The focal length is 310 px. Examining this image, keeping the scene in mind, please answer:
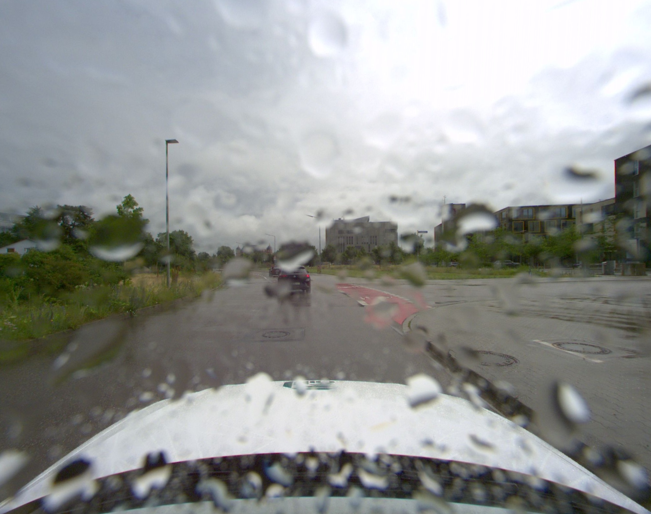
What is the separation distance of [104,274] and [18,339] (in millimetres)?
8047

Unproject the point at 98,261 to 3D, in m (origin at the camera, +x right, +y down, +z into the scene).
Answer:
(-10.64, 0.21, 13.92)

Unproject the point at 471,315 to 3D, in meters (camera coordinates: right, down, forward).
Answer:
(3.86, 1.55, 8.65)

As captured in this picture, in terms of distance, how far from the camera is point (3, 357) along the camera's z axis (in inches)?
207

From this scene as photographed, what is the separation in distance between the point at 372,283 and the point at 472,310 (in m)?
14.7

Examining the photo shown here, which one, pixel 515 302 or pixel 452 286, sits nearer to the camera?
pixel 515 302

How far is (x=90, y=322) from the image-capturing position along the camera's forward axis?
316 inches

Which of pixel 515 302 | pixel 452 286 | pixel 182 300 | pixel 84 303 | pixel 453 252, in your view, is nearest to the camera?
pixel 84 303

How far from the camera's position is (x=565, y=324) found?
277 inches

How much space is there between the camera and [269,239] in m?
74.9

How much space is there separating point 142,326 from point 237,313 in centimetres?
333

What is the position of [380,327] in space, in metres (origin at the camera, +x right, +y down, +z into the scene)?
(1.25, 1.62, 7.40)

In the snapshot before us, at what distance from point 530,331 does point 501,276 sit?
78.5 ft

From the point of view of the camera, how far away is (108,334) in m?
8.69

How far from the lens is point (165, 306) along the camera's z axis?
1231cm

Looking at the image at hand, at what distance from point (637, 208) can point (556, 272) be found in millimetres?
30040

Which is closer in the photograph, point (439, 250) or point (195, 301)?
point (195, 301)

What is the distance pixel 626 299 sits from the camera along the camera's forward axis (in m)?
13.0

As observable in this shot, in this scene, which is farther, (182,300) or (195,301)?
(195,301)

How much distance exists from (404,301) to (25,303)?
13787 mm

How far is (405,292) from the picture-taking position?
53.9 ft

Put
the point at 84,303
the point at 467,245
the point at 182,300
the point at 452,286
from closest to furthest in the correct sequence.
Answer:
the point at 84,303 < the point at 182,300 < the point at 452,286 < the point at 467,245

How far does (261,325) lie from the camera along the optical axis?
26.3 ft
